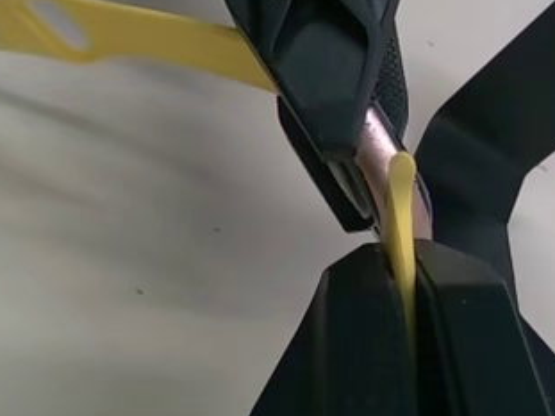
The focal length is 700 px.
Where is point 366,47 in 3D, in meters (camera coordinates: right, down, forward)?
(0.013, -0.023, 0.101)

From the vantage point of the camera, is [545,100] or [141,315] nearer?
[141,315]

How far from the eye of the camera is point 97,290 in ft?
0.552

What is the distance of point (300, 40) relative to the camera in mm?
102

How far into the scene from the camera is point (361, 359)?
0.067 m

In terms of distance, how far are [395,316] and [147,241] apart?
0.121m

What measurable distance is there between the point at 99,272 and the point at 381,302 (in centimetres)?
11.1

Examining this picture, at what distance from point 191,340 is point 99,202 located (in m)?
0.043

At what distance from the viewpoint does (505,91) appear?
0.257 metres

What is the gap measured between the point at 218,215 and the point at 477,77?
0.117 meters

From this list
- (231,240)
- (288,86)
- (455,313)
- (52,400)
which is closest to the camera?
(455,313)

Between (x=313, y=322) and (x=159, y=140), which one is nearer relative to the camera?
(x=313, y=322)

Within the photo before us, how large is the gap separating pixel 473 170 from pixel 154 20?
0.187 meters

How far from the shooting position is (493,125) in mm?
268

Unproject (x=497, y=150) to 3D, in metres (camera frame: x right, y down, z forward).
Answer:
(0.089, -0.023, 0.276)

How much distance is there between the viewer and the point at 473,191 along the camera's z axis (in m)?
0.277

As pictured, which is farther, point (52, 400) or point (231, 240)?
point (231, 240)

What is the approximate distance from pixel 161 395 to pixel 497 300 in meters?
0.105

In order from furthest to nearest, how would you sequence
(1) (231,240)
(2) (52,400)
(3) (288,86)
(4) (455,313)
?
(1) (231,240) > (2) (52,400) > (3) (288,86) > (4) (455,313)

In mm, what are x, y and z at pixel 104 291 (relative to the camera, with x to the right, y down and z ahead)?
(-41, 20, 169)

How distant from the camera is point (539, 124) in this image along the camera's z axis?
0.262 meters

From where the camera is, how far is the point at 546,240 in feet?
0.993

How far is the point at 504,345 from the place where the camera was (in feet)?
0.224
